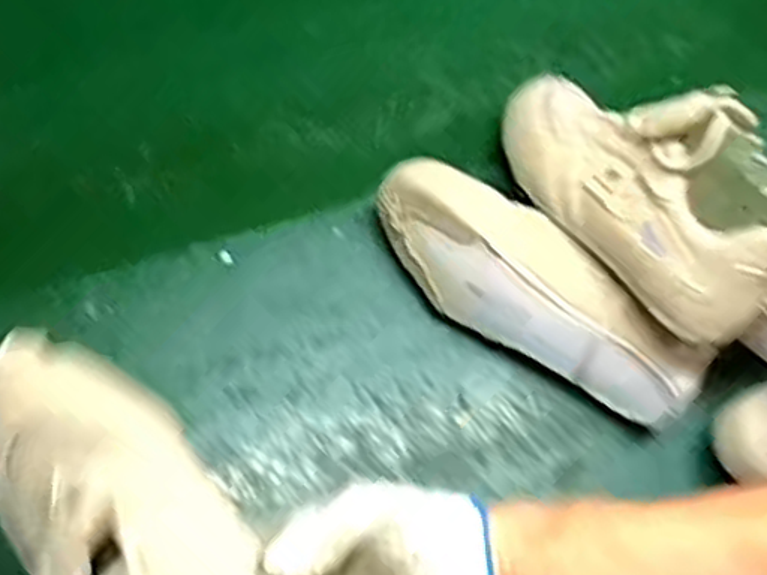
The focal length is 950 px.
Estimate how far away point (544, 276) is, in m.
0.69
